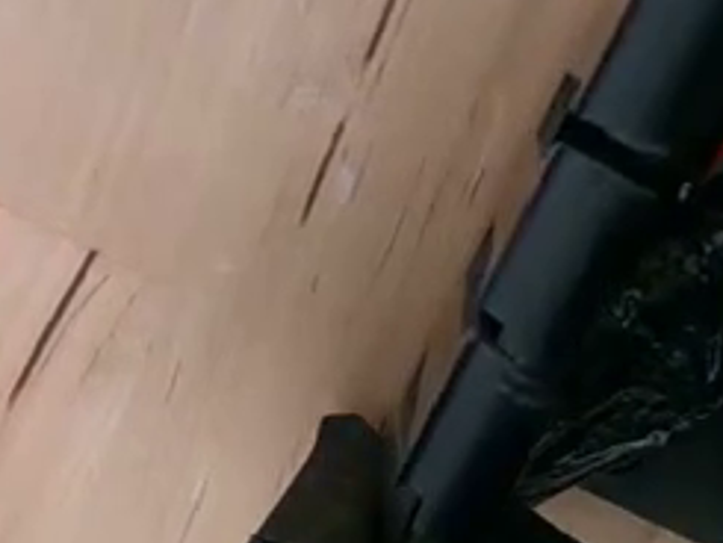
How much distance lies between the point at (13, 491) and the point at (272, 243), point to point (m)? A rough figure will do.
0.05
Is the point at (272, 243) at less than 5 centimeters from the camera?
No
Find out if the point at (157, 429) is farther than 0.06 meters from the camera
Yes
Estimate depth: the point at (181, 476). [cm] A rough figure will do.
12
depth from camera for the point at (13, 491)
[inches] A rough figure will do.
5
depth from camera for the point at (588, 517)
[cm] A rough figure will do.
11
